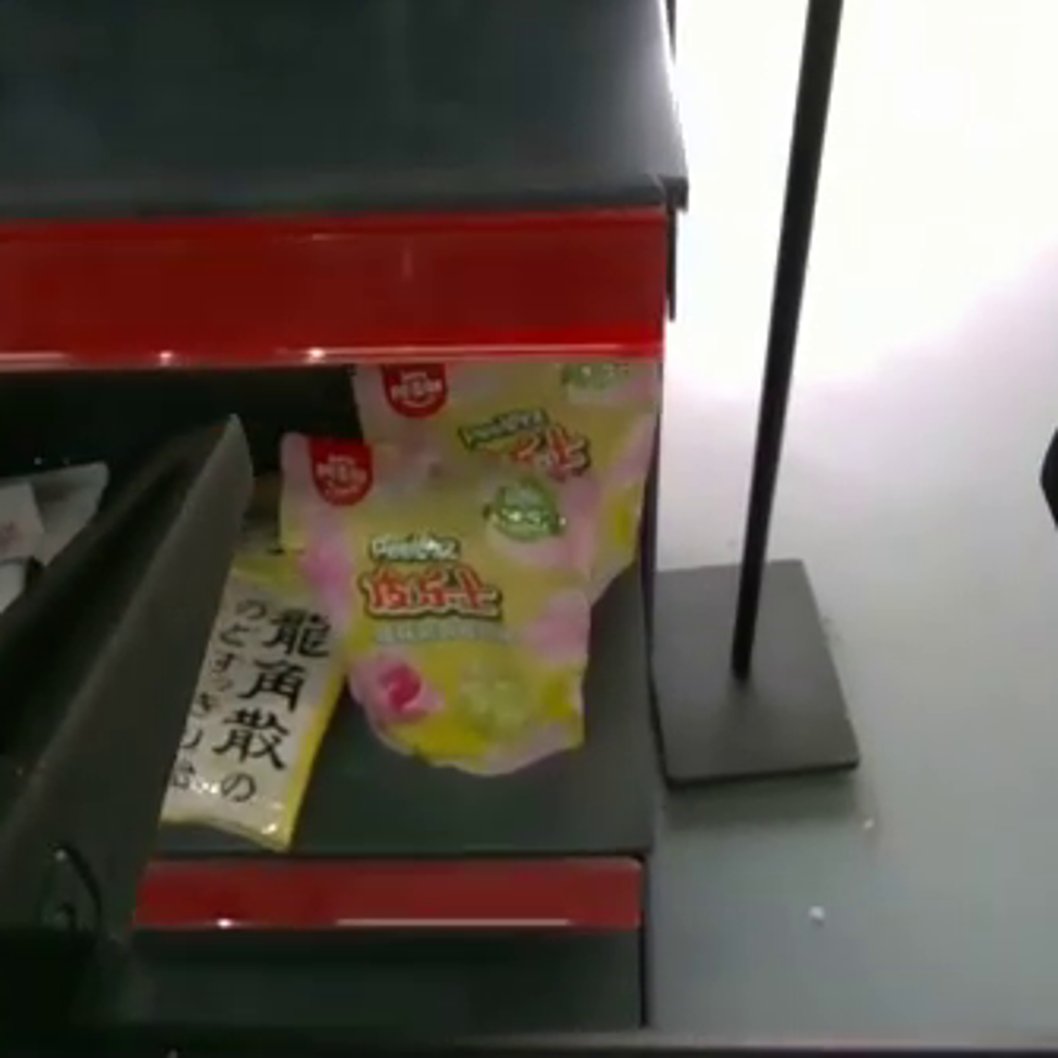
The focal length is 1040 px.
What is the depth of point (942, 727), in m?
1.14
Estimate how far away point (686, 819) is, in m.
1.08
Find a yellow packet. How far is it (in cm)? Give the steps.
Location: (443, 563)
Endpoints: (323, 602), (588, 618)
Size in pixels = sqrt((588 - 323)^2 + (618 - 602)^2) = 265 px
Real size: about 14.3 cm
Distance from the camera = focal length * real size / size in pixels = 1040 * 14.3 / 265 = 56.1 cm
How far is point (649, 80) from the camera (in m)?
0.31
